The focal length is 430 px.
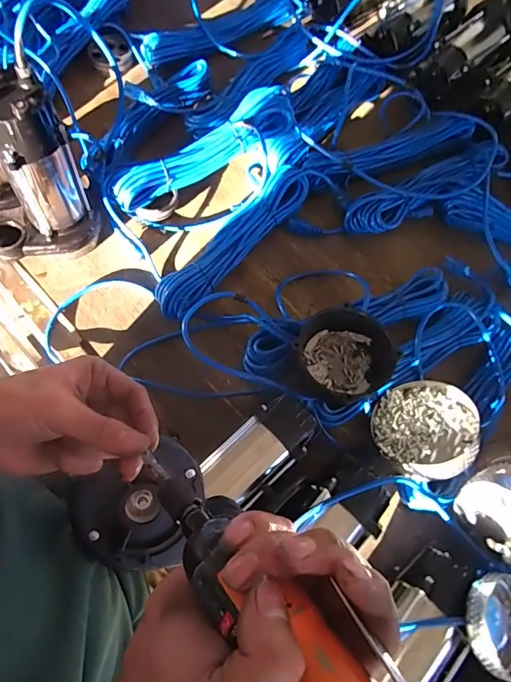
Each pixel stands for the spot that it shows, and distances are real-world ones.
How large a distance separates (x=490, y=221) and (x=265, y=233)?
0.406 m

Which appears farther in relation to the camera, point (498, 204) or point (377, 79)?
point (377, 79)

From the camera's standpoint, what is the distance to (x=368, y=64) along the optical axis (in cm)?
91.9

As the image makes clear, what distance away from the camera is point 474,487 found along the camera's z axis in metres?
0.537

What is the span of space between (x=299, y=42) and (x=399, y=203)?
0.432 m

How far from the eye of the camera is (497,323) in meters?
0.715

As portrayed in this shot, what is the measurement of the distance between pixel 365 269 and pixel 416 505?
39.9cm

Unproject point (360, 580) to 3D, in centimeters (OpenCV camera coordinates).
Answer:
(4.0, 9.4, 16.8)

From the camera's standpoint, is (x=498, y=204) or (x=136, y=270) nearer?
(x=136, y=270)

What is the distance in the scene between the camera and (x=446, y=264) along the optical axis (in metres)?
0.779

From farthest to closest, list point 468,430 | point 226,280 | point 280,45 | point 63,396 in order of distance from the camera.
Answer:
point 280,45 > point 226,280 > point 468,430 > point 63,396

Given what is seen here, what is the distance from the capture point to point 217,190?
0.799m

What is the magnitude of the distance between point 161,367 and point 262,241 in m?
0.287

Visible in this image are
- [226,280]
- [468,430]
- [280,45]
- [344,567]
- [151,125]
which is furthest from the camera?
[280,45]

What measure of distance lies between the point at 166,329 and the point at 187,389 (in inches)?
4.21

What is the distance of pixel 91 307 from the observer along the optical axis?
690 millimetres

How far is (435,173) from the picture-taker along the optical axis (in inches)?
32.83

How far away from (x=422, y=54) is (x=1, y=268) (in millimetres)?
927

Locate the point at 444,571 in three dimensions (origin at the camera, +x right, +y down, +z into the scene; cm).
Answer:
(21.9, 27.1, 51.1)

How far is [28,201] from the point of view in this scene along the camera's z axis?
59.0cm

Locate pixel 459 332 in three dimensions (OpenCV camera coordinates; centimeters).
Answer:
(31.5, -1.0, 70.1)

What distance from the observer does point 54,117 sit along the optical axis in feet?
1.736

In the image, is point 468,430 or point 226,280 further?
point 226,280
